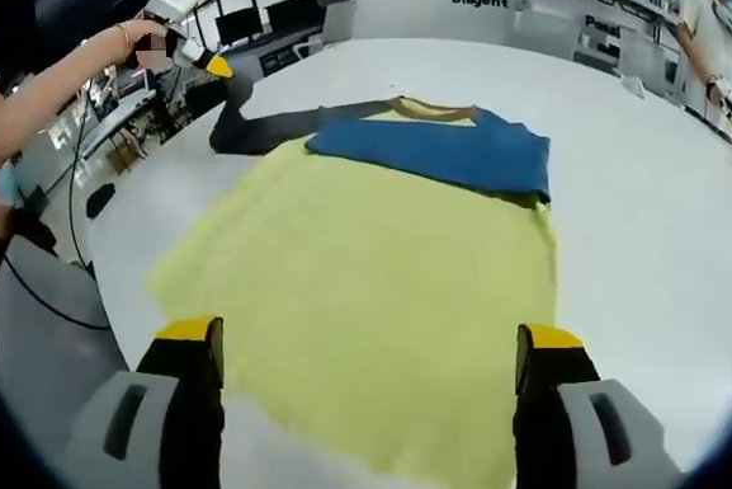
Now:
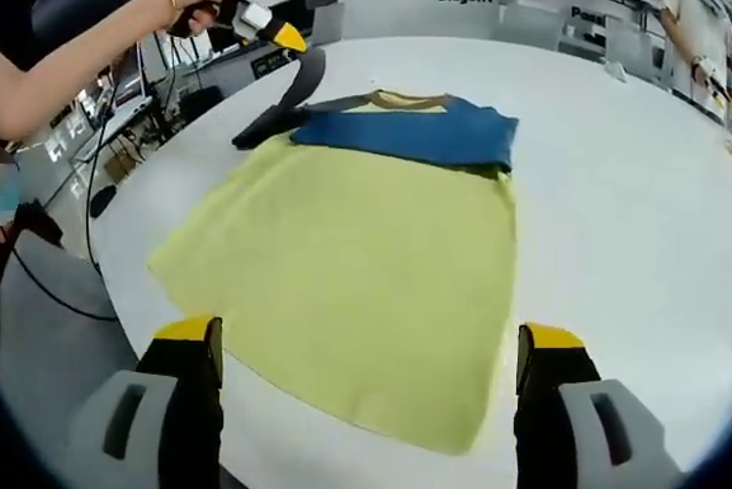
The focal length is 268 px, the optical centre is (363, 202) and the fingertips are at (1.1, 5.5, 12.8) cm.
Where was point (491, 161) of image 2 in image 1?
[529, 190]
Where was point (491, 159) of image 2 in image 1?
[529, 187]
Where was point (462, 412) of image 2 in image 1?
[499, 454]
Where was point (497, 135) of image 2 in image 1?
[532, 157]
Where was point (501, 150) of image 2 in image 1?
[539, 177]
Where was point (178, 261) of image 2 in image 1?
[179, 277]
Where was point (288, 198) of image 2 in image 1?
[302, 212]
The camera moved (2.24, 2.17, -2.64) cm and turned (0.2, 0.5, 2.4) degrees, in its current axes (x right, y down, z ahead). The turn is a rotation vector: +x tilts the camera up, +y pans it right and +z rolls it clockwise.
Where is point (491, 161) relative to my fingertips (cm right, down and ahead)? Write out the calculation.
In image 1: (529, 190)
Lens distortion: too large to triangulate
Estimated depth ~ 24.9 cm
Right of the camera ~ 13.0 cm
Down from the camera ~ -4.2 cm
From the fingertips = (right, down, depth) - fingertips = (13.0, -4.2, 24.9) - (1.1, 5.5, 12.8) = (11.9, -9.7, 12.1) cm
Would the fingertips close on that exact spot? no
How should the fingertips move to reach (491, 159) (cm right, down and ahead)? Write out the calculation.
In image 1: (529, 187)
Lens distortion: too large to triangulate
Estimated depth ~ 25.1 cm
Right of the camera ~ 13.1 cm
Down from the camera ~ -4.5 cm
From the fingertips = (right, down, depth) - fingertips = (13.1, -4.5, 25.1) - (1.1, 5.5, 12.8) = (12.0, -10.0, 12.3) cm
Would the fingertips close on that exact spot? no
